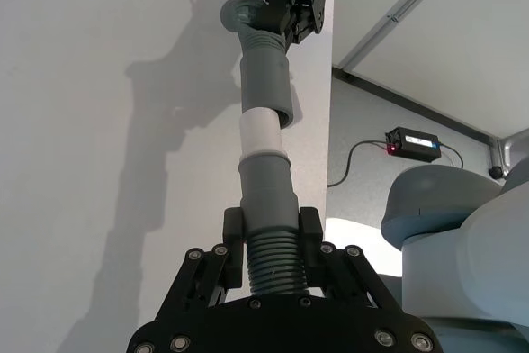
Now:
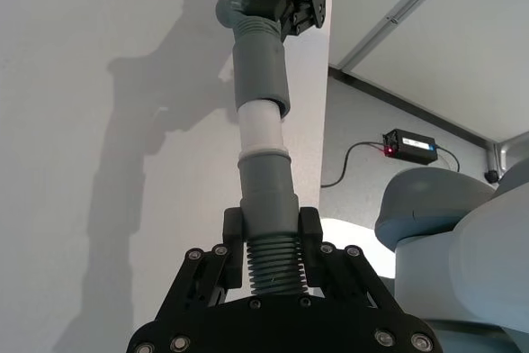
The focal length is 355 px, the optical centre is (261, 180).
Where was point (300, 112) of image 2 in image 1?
[305, 114]
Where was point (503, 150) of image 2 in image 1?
[506, 146]
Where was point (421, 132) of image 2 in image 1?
[424, 130]
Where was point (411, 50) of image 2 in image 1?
[412, 48]
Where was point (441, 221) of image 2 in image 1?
[447, 219]
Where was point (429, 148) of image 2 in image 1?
[432, 145]
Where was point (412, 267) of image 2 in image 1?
[419, 266]
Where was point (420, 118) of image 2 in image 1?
[422, 115]
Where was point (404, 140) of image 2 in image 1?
[407, 138]
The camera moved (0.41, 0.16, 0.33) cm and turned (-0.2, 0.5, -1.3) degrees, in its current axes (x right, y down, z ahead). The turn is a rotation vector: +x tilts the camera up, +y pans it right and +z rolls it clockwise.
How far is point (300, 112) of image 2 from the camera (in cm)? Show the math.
Same point in image 1: (305, 114)
Lens distortion: small
Without the rotation = (305, 114) rotated by (0.2, -0.5, 1.3) degrees = (303, 114)
Shift in x = 303 - 300 = 3 px, too small to triangulate
Estimated depth ≈ 36.2 cm
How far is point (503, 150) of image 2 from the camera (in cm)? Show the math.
Same point in image 1: (506, 146)
Lens distortion: small
Without the rotation = (506, 146) rotated by (0.2, -0.5, 1.3) degrees = (502, 150)
Shift in x = 502 - 503 = -1 px, too small to triangulate
Estimated depth ≈ 235.9 cm
